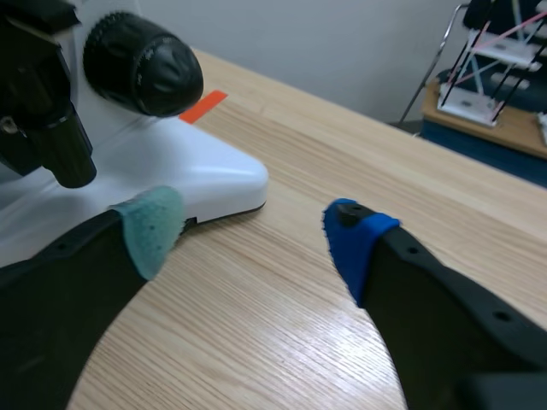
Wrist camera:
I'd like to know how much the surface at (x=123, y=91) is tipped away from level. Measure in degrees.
83 deg
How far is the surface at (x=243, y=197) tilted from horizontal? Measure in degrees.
83 deg
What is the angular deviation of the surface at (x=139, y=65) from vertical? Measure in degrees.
40 deg
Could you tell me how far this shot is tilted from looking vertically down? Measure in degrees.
39 deg
